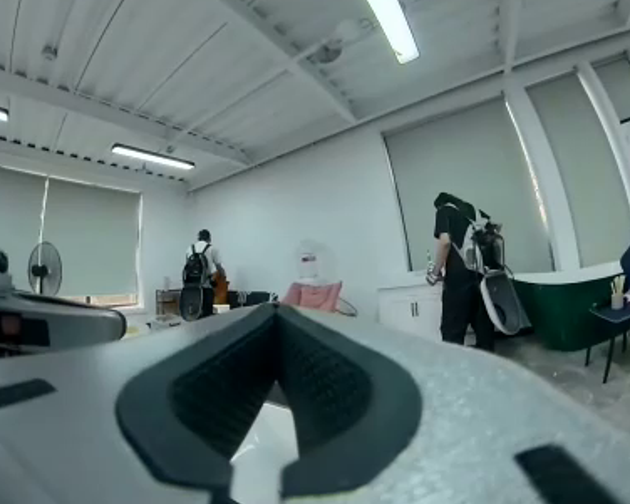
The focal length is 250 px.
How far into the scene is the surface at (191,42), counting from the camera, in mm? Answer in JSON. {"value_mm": 1419}
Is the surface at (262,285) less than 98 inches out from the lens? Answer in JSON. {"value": false}
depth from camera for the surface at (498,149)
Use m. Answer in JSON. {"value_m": 2.437}
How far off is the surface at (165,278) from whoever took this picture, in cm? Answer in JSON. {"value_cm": 448.1}
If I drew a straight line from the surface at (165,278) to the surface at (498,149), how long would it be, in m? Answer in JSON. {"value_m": 5.618}
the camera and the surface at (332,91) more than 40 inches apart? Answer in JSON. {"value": true}
